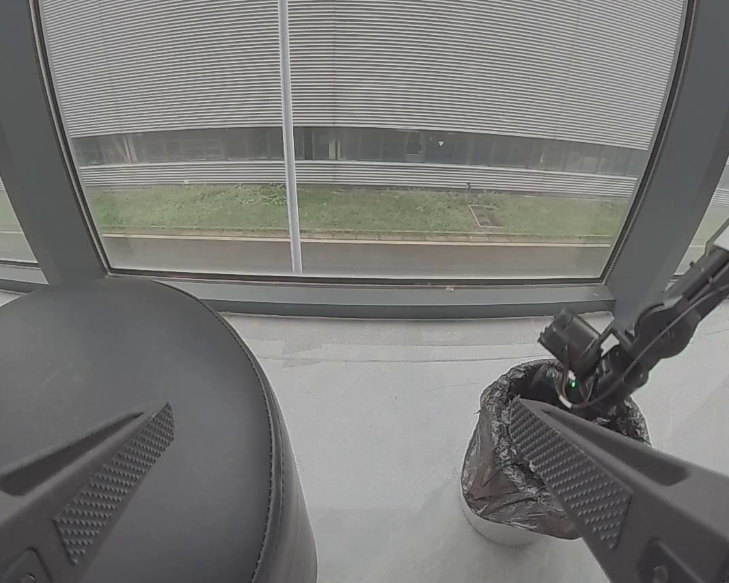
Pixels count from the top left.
what is distance between the point at (259, 229) and the point at (378, 308)
[A] 49.6 cm [B] 23.1 cm [C] 33.8 cm [D] 15.7 cm
Answer:
C
From the camera's point of view, is the point at (222, 182) more than 40 cm away?
[A] No [B] Yes
Answer:
B
Say which is nearer to the lens: the point at (212, 122) or the point at (280, 242).
[A] the point at (212, 122) [B] the point at (280, 242)
Answer:
A
Along the viewing direction, how far away is the point at (45, 5)?
[A] 20.6 cm [B] 41.0 cm [C] 10.3 cm [D] 5.2 cm
Answer:
B
Looking at this photo, what's the depth of the point at (615, 259)?
[A] 136.2 cm [B] 210.9 cm [C] 88.0 cm
Answer:
C
